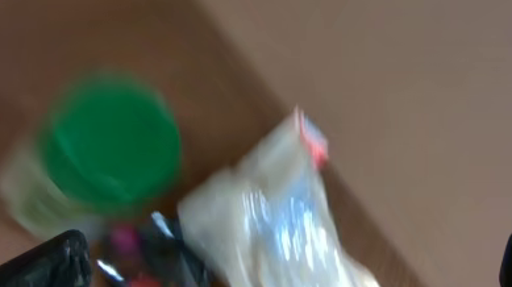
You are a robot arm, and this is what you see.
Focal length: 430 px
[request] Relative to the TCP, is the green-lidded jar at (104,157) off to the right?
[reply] No
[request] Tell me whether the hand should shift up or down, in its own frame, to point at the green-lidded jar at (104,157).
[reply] Down
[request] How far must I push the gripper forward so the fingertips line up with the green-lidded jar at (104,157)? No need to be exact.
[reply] Around 11 centimetres
